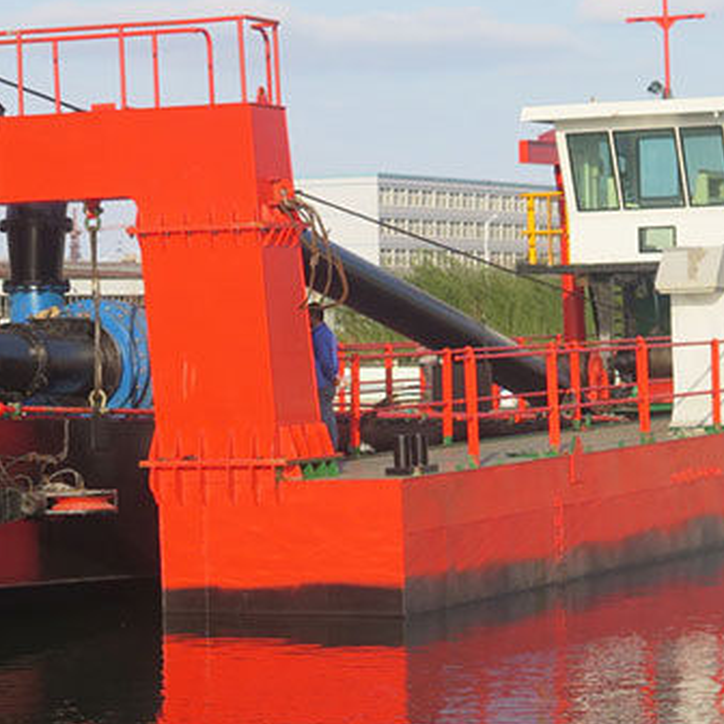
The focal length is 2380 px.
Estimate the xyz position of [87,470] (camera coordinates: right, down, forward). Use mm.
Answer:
(-2515, 995, 21692)

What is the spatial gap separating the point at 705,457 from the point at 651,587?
3256 millimetres

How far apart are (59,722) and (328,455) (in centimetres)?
462

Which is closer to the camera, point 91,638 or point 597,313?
point 91,638

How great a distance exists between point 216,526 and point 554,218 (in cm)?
1693

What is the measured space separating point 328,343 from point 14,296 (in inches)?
126

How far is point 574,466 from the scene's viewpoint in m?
23.6

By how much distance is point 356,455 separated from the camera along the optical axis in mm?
24127

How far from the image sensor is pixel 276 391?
67.0 ft

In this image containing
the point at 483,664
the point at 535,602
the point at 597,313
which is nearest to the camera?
the point at 483,664

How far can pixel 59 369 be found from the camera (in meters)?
23.1

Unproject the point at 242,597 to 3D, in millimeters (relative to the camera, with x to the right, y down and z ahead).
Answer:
(-1036, 2044, 20527)

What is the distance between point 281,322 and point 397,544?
7.03 feet

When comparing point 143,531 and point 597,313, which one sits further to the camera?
point 597,313

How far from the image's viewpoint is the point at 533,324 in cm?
5556

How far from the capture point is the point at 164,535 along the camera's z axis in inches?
819

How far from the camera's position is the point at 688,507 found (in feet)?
85.3

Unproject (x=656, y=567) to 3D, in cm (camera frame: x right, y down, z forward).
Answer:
(310, 217, 2510)

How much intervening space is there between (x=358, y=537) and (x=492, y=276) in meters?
42.6

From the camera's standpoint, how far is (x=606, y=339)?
32.7m

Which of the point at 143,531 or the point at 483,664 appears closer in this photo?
the point at 483,664

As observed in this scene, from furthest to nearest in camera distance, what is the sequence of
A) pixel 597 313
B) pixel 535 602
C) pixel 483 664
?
pixel 597 313, pixel 535 602, pixel 483 664

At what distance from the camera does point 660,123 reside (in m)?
32.1
